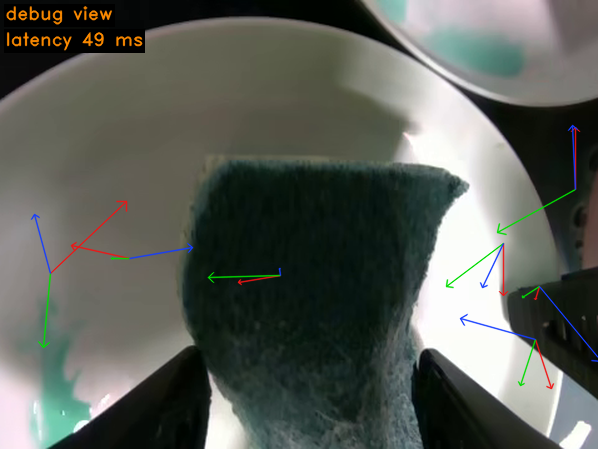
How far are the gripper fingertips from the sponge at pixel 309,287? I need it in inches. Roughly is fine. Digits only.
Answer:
1
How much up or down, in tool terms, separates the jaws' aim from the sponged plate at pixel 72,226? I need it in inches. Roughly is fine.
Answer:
1 up
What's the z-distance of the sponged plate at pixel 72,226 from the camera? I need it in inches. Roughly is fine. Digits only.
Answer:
4
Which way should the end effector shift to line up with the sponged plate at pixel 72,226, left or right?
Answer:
left
